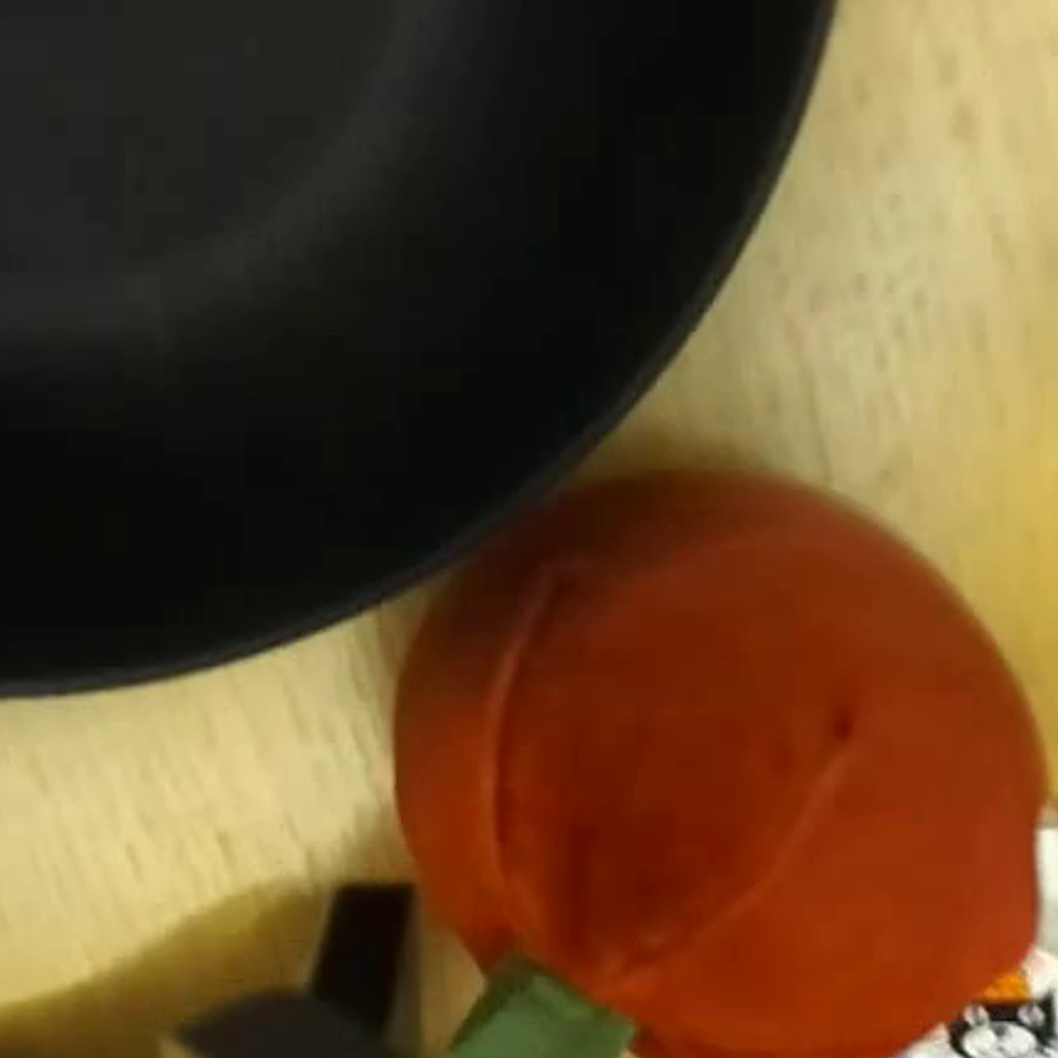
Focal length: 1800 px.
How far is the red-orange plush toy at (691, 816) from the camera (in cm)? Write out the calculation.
True span ≈ 6.7 cm
Edges: (542, 966), (935, 573)
Span in the image = sqrt((935 - 542)^2 + (966 - 573)^2) = 556 px
Distance = focal length * true span / span in the image = 1800 * 6.7 / 556 = 21.7 cm
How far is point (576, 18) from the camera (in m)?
0.221
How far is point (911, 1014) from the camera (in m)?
0.222
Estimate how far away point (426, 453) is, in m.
0.208
